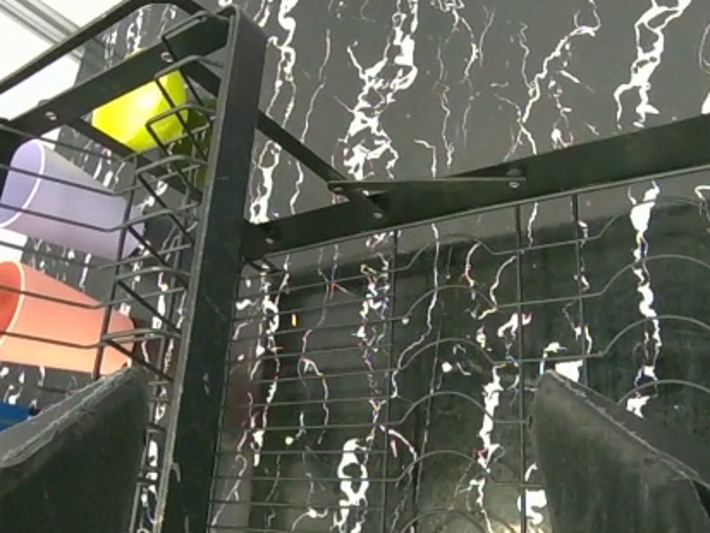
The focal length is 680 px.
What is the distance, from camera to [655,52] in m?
0.44

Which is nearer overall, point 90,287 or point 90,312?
point 90,312

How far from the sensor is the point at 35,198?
1.918ft

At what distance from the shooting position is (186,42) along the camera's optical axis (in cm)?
30.0

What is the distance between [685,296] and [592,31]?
20.4 cm

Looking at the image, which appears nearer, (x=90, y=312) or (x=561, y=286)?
(x=561, y=286)

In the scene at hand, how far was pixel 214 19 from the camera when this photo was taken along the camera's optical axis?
283mm

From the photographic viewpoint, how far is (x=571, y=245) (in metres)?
0.43

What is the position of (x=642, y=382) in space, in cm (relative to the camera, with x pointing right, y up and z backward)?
(16.0, -6.5, -37.6)

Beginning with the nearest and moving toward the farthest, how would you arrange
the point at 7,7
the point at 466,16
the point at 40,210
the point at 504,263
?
the point at 504,263
the point at 466,16
the point at 40,210
the point at 7,7

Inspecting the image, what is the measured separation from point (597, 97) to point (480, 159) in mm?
87

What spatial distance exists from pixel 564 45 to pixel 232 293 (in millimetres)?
347

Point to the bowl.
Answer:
(153, 104)

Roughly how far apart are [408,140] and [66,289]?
1.048ft

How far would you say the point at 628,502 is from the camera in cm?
9.7

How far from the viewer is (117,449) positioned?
5.07 inches

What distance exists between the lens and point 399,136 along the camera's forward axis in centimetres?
54.1

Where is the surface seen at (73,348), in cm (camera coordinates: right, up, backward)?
(-25.1, -7.3, -58.8)
